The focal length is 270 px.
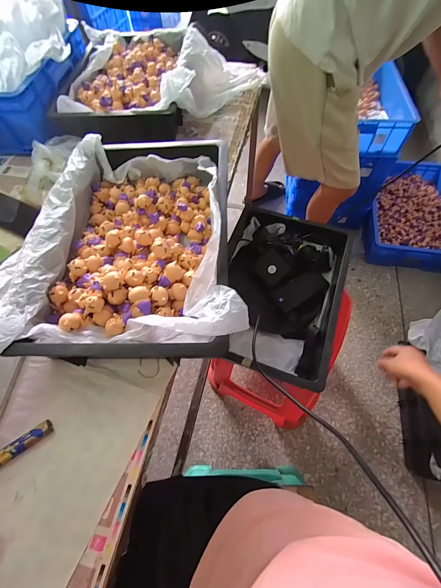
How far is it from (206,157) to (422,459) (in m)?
1.040

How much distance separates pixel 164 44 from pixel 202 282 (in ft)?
2.778

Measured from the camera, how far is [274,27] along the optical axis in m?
0.705

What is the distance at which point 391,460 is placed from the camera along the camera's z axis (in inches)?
36.35

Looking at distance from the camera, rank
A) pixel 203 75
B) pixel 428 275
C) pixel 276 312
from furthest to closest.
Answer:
pixel 428 275 > pixel 203 75 > pixel 276 312

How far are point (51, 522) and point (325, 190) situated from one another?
106.7cm

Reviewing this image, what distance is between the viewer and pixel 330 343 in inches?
22.69

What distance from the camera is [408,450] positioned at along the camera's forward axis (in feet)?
2.947

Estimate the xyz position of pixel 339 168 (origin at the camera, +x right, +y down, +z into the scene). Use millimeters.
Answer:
(358, -378, 823)

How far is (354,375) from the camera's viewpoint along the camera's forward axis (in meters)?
1.068

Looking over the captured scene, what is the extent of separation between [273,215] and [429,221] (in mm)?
963

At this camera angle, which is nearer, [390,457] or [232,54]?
[390,457]

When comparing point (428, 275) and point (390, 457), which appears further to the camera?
point (428, 275)

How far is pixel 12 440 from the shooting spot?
15.34 inches

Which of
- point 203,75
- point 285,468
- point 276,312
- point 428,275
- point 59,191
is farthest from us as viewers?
point 428,275

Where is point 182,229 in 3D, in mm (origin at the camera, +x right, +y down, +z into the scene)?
(-75, -127, 545)

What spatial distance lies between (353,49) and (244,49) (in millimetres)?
1671

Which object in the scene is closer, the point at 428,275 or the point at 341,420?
the point at 341,420

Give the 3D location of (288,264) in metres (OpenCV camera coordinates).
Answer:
(0.183, -0.080, 0.738)

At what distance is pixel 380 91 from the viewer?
1.240m

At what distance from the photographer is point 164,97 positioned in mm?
625

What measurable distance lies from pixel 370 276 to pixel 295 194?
20.44 inches

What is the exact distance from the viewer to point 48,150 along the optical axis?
58.6 centimetres
